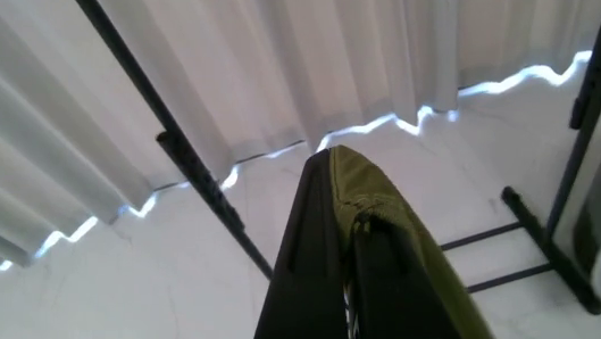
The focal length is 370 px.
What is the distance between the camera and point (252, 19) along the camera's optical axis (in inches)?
45.24

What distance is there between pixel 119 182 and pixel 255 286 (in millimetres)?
726

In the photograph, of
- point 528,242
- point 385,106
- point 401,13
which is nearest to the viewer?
point 528,242

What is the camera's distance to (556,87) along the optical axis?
1.38 meters

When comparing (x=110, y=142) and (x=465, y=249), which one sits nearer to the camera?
(x=465, y=249)

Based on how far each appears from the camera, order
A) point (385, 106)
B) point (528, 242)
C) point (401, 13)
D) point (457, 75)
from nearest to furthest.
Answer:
1. point (528, 242)
2. point (401, 13)
3. point (457, 75)
4. point (385, 106)

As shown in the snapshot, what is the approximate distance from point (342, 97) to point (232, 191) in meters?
0.58

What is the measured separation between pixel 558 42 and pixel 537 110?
0.871 feet

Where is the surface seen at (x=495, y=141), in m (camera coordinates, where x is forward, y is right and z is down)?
(1.295, 0.695, -0.099)

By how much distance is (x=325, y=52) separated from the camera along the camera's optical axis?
51.15 inches

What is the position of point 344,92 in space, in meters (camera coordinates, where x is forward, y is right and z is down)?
(1.425, 0.173, -0.297)

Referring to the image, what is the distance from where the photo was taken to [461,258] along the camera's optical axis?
105.0 centimetres

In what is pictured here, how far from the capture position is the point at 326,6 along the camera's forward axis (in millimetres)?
1182

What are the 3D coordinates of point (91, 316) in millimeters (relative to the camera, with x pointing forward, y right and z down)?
(1279, -732, 517)

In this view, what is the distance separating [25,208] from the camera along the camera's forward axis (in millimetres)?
1469

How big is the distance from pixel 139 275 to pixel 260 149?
0.67 meters

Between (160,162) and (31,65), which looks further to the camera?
(160,162)

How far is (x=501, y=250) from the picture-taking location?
3.383 ft

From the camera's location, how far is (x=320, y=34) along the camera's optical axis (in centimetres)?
125.0

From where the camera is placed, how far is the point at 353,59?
4.352ft

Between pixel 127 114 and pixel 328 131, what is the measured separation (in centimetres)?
77.6

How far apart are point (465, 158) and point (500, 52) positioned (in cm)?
43.9

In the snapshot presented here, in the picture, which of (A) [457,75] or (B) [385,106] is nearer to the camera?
(A) [457,75]
